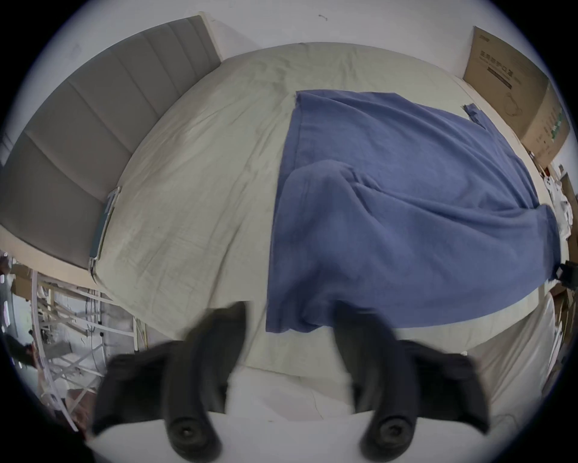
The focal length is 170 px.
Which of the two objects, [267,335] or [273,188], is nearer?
[267,335]

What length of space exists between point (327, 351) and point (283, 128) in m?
0.260

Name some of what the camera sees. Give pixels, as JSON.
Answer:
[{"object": "grey headboard", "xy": [93, 131]}]

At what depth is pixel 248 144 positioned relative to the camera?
207 mm

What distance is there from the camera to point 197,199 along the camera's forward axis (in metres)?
0.186

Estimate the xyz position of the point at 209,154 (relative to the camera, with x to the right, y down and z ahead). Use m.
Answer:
(-0.116, -0.112, 0.215)

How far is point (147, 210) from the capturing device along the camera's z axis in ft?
0.654

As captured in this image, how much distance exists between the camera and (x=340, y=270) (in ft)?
0.511

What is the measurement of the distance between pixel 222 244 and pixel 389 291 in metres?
0.169

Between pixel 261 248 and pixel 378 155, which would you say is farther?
pixel 378 155

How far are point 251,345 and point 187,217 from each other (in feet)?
0.503

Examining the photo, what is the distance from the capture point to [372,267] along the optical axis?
0.500ft

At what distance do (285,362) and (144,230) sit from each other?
23.9cm

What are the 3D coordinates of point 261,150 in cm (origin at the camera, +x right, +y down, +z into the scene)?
(-3.5, -10.2, 19.8)

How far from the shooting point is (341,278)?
6.08 inches

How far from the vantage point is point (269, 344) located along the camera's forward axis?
12.1 cm

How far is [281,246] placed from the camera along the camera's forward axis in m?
0.167

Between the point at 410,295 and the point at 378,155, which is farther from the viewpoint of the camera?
the point at 378,155
